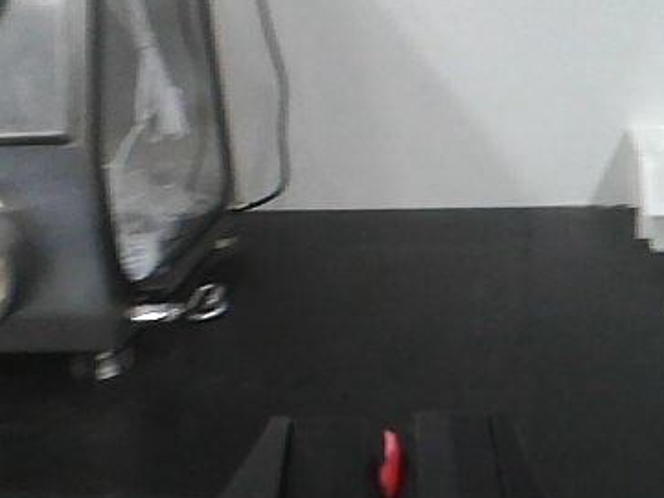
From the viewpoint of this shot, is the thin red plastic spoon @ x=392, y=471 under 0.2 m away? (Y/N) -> Y.
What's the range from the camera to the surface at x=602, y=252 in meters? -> Roughly 1.069 m.
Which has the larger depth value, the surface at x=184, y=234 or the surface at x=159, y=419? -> The surface at x=184, y=234.
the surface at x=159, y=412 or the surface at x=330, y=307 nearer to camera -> The surface at x=159, y=412.
